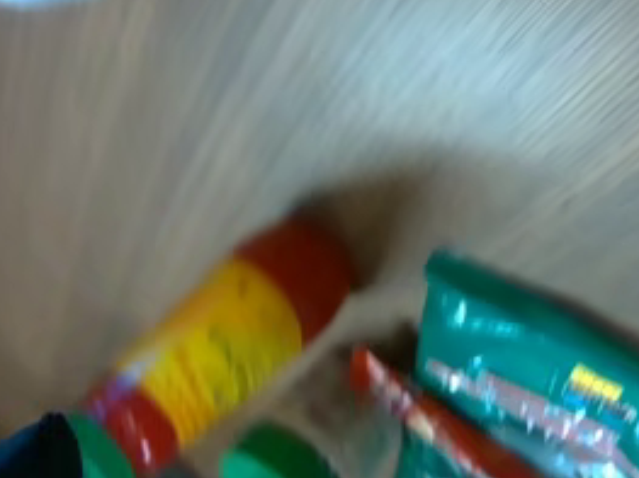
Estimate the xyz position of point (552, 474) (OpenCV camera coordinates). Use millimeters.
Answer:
(113, 114, 377)

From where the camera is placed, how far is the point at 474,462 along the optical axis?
0.394 m

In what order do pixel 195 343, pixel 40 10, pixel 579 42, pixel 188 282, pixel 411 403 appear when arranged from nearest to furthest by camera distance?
pixel 579 42, pixel 195 343, pixel 411 403, pixel 40 10, pixel 188 282

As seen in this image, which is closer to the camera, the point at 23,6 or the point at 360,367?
the point at 360,367

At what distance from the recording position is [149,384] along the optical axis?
1.112ft

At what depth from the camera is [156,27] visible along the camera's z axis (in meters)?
0.403

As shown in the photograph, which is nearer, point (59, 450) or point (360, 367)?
point (59, 450)

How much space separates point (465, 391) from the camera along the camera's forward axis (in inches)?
14.94

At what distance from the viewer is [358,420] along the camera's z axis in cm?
42.0

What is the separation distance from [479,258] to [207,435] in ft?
1.169

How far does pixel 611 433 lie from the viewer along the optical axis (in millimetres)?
336

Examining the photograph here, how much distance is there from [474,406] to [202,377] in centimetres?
13.0

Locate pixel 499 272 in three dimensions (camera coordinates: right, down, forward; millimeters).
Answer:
(80, 15, 344)

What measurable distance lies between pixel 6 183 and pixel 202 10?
0.296 meters

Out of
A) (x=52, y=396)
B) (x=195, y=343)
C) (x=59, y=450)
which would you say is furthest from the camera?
(x=52, y=396)

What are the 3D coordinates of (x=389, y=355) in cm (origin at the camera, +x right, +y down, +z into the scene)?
(4.0, 6.2, 43.0)

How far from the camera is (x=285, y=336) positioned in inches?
14.68

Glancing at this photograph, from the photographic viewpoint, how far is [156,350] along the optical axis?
350 mm

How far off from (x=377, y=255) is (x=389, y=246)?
0.037 ft

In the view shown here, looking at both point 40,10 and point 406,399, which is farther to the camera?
point 40,10

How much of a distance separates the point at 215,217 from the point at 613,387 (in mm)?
242

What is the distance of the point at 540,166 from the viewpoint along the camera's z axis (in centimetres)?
29.9

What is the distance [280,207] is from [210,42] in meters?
0.091
